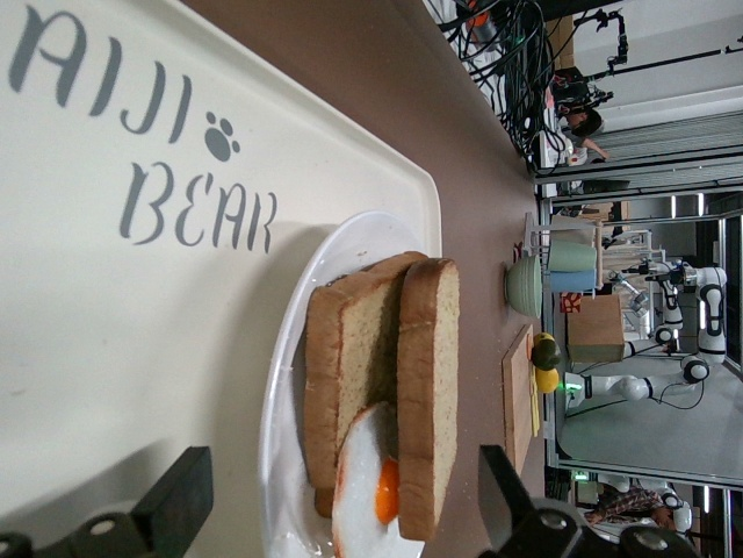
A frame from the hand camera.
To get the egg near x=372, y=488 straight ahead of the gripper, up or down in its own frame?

In gripper coordinates, the vertical direction toward the egg near x=372, y=488 is down.

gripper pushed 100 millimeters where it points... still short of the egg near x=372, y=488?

Nope.

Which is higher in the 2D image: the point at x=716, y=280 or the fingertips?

In the 2D image, the point at x=716, y=280 appears higher than the fingertips.

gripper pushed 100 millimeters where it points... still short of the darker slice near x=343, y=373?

Nope.

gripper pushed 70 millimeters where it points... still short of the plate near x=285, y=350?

Nope.

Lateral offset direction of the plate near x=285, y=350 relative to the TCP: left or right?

My answer: left.

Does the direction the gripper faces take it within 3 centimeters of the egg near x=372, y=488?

Nope.

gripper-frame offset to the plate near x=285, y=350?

It's 27 millimeters to the left, 32 millimeters up and 27 millimeters forward in the gripper's frame.

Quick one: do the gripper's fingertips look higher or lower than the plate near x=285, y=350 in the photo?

The gripper's fingertips are lower in the photo.

